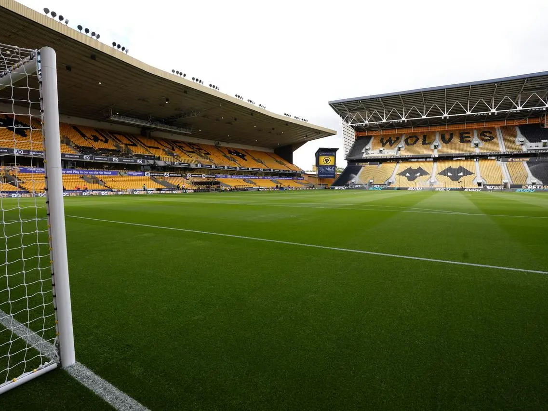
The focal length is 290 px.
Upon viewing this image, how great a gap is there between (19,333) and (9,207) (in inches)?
615

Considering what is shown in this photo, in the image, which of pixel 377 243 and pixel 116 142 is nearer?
pixel 377 243

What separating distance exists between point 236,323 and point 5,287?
291cm

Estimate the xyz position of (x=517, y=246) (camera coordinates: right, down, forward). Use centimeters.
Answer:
(429, 73, 499)

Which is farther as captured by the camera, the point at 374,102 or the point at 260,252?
the point at 374,102

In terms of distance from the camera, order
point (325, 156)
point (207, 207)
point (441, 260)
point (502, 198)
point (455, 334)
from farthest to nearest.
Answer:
1. point (325, 156)
2. point (502, 198)
3. point (207, 207)
4. point (441, 260)
5. point (455, 334)

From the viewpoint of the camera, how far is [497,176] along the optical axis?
39804 millimetres

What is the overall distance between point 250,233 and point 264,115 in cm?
3238

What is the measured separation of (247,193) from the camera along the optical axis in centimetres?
3182

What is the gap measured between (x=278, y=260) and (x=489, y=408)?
3010 millimetres

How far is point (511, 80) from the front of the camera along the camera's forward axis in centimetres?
3161

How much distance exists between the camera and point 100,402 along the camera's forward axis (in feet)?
5.23

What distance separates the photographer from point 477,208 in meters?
12.2

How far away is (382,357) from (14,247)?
22.0 feet

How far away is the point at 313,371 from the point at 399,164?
52071mm

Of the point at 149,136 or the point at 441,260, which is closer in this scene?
the point at 441,260

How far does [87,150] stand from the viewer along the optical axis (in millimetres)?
32175

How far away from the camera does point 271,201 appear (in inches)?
691

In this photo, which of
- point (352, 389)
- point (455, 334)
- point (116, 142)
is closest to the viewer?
point (352, 389)

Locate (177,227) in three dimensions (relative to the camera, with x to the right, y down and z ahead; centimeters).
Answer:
(-247, 55, 749)

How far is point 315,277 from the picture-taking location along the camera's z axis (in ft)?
11.6

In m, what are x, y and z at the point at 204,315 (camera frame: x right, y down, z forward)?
(-0.60, 0.96, 2.56)

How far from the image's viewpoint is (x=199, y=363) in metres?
1.88
